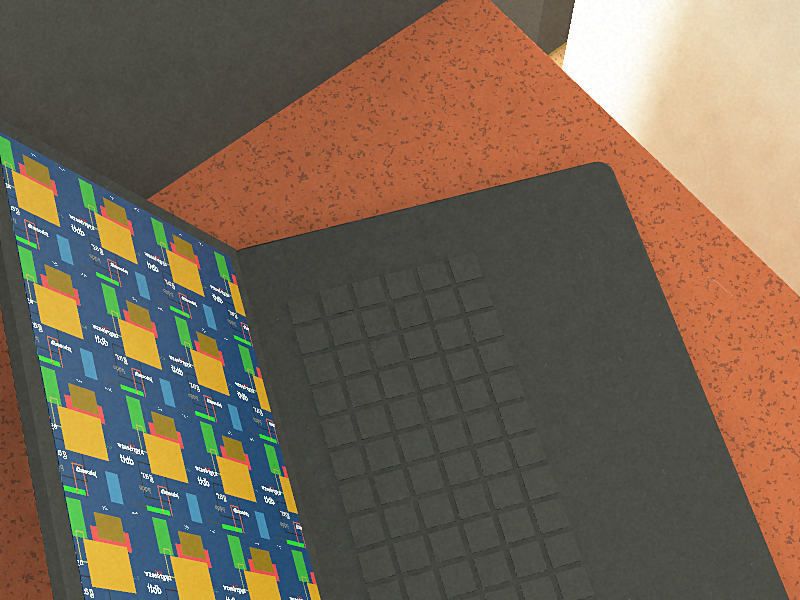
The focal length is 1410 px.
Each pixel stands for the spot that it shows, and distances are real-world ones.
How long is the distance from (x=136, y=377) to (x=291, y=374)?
0.142 metres

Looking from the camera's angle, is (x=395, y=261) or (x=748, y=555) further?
(x=395, y=261)

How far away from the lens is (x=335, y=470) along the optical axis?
749mm

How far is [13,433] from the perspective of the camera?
30.31 inches

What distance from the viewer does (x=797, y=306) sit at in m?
0.808

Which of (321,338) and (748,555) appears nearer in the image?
(748,555)

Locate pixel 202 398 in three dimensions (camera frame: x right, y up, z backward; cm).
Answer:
(-9.7, -4.9, -69.3)

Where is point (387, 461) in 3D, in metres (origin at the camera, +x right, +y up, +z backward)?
(-0.007, -0.086, -0.751)

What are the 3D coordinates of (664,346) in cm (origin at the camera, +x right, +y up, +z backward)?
(14.7, -2.6, -78.3)

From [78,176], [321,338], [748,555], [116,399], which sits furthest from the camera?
[321,338]

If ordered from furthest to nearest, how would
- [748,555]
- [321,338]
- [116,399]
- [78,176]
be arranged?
[321,338] → [748,555] → [78,176] → [116,399]

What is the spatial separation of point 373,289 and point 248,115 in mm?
137

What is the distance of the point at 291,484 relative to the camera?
2.426 feet

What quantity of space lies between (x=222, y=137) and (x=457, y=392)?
0.214 meters

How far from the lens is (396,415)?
0.763 m

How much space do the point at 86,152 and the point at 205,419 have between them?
172 mm

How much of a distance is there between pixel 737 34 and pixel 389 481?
406mm

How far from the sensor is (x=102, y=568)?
1.830 ft

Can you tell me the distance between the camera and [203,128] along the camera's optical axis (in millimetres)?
819

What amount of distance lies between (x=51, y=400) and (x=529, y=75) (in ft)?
1.361

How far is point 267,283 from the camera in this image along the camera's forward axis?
2.618ft

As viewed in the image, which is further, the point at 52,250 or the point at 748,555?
the point at 748,555

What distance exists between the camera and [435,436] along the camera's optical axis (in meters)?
0.757
